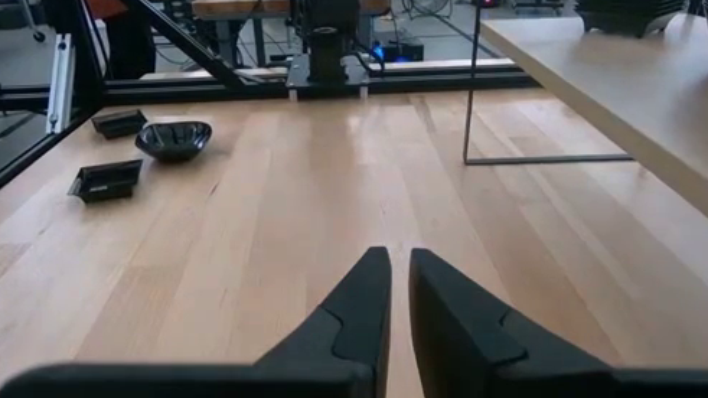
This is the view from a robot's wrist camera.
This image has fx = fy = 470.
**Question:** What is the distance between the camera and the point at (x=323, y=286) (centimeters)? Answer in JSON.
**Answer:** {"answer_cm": 35.4}

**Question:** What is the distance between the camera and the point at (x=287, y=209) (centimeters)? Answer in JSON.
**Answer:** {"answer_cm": 45.5}

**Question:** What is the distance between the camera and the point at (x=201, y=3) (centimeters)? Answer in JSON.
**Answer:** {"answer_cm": 157.7}

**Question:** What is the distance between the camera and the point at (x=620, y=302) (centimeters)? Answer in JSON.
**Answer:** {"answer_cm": 33.0}

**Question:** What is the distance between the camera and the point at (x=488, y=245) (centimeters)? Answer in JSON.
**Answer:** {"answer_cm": 39.4}

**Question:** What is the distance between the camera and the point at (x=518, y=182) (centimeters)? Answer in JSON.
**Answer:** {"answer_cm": 48.6}

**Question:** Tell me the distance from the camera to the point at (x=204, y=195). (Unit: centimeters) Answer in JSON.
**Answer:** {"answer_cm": 48.2}

